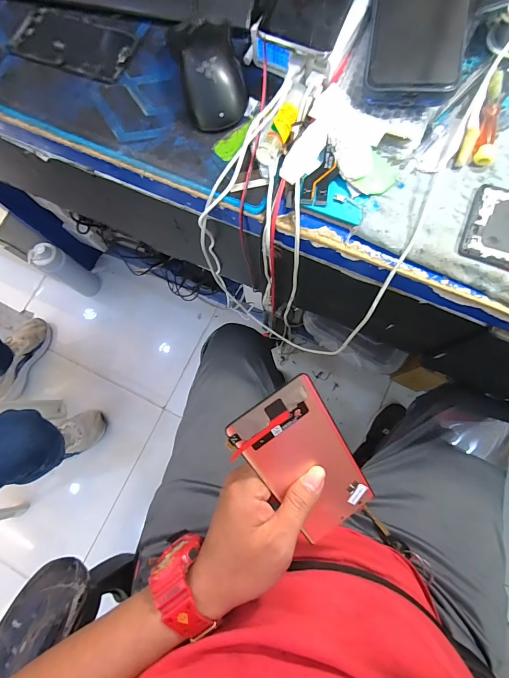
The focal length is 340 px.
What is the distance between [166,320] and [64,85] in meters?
0.84

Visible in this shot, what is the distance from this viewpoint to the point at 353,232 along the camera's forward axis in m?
0.32

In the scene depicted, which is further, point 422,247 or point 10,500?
point 10,500

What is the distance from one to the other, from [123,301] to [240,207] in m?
0.97

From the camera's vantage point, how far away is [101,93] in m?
0.38

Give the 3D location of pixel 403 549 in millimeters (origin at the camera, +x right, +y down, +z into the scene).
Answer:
(188, 266, 433)

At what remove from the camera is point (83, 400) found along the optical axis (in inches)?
46.04

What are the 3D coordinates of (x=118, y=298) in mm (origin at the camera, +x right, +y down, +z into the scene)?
(-477, -142, 1199)

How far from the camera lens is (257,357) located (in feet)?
1.88

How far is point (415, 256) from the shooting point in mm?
309

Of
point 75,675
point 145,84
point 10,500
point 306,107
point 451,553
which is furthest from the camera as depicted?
point 10,500

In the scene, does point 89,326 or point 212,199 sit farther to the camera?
point 89,326

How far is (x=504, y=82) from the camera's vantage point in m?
0.34

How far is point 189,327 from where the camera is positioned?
1.15m

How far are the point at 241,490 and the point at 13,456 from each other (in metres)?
0.57

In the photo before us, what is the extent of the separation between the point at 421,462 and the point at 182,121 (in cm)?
54.0

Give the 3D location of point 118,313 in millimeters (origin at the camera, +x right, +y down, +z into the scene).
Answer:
(-473, -88, 1195)

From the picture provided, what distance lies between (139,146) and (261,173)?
136 mm

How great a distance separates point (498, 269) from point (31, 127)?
1.632 feet

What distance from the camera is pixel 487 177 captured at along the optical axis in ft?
1.05

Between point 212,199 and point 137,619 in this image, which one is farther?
point 212,199

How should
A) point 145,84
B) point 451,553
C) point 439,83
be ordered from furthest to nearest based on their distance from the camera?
point 451,553 → point 145,84 → point 439,83

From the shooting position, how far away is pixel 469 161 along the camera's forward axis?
0.32 metres
